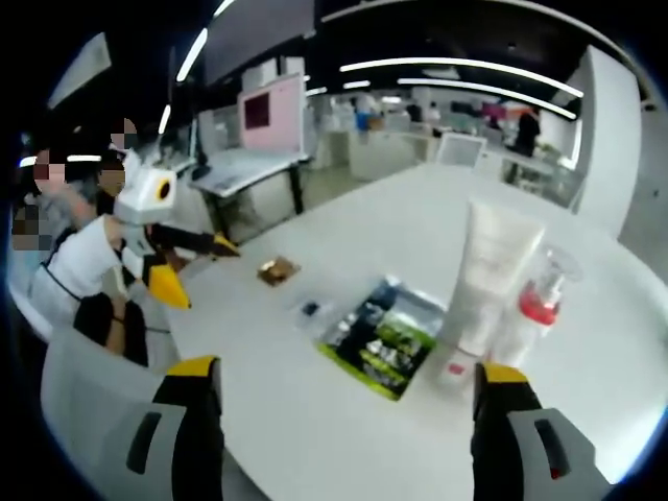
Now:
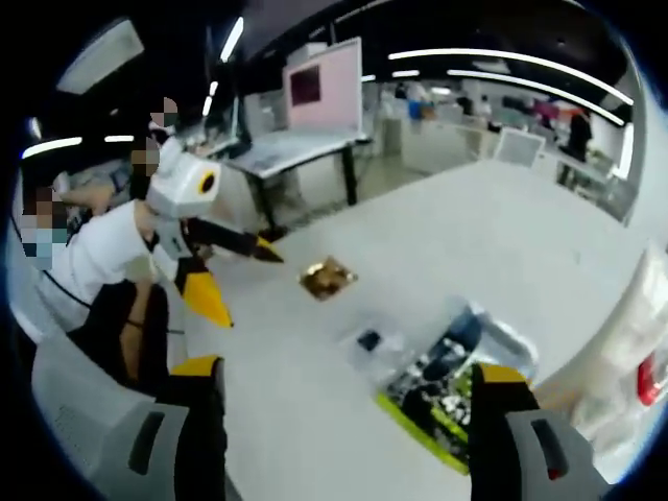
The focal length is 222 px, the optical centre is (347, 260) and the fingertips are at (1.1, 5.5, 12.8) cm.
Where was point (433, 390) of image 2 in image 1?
[359, 338]
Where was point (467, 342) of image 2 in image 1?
[384, 304]
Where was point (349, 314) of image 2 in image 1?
[295, 294]
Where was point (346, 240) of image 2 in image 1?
[293, 241]
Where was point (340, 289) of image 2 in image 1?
[287, 277]
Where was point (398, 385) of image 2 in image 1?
[332, 336]
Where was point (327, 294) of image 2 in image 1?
[277, 282]
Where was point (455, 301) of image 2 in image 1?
[376, 277]
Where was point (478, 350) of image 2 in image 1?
[393, 309]
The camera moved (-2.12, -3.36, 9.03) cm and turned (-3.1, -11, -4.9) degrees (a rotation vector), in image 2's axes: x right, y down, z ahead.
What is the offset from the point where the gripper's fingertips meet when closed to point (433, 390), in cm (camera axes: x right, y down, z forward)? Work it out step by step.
In image 1: (359, 338)
Lens distortion: too large to triangulate
Estimated depth: about 16.3 cm
Right of the camera: about 7.7 cm
Down from the camera: about 11.7 cm
Offset = (right, down, depth) - fingertips = (7.7, 11.7, 16.3) - (1.1, 5.5, 12.8) = (6.6, 6.2, 3.5) cm
Would closing now pinch that exact spot? no
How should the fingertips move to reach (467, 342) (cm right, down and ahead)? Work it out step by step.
In image 1: (384, 304)
Lens distortion: too large to triangulate
Estimated depth: about 19.3 cm
Right of the camera: about 12.3 cm
Down from the camera: about 8.5 cm
Offset = (right, down, depth) - fingertips = (12.3, 8.5, 19.3) - (1.1, 5.5, 12.8) = (11.2, 3.0, 6.5) cm
Would closing now pinch that exact spot? no
